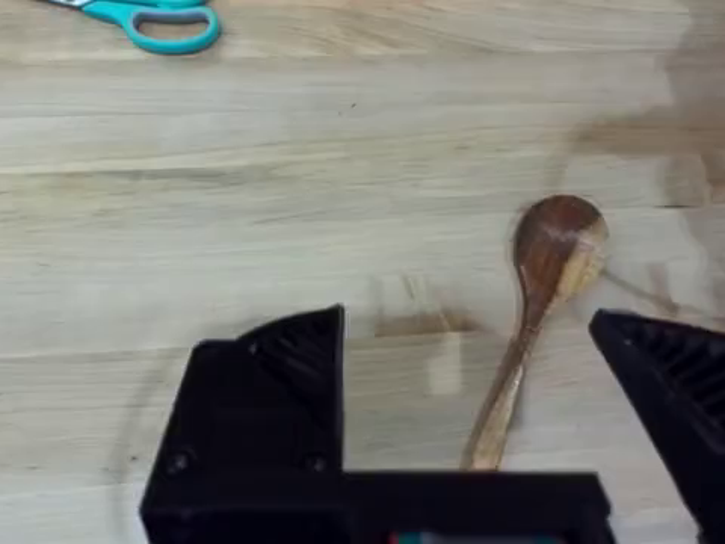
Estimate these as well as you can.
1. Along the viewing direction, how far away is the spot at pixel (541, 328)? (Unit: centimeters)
42.3 centimeters
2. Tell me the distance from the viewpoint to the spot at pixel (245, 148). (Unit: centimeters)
42.6 centimeters
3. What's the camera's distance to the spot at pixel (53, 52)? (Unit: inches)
16.8 inches
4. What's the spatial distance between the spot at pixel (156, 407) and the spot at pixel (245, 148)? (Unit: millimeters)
204 millimeters
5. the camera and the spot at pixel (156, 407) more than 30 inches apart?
no
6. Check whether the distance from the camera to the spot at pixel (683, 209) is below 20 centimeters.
no
